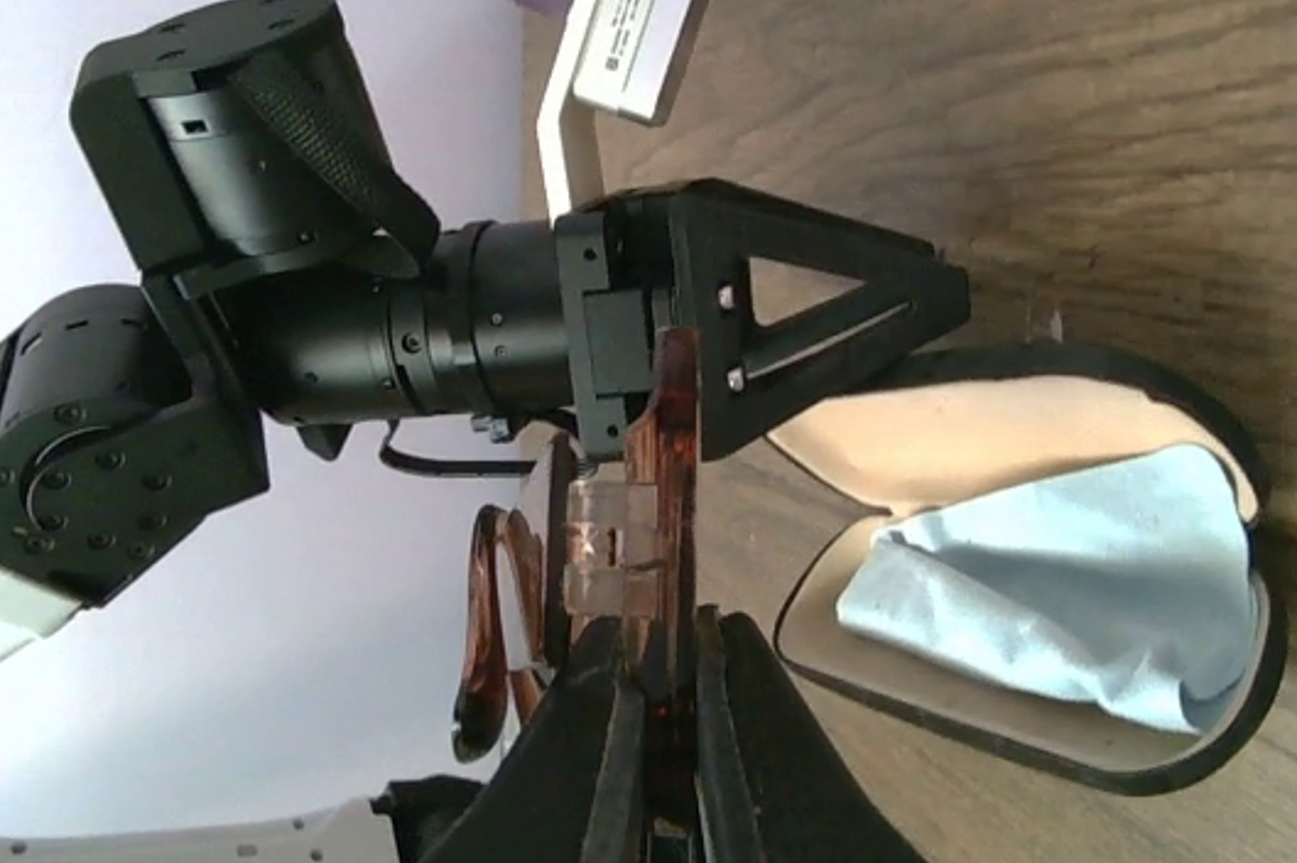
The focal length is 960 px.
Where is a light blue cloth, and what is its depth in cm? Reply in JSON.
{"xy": [1089, 584], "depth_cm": 21.7}
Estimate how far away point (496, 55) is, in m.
0.753
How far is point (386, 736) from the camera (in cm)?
77.5
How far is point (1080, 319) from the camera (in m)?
0.252
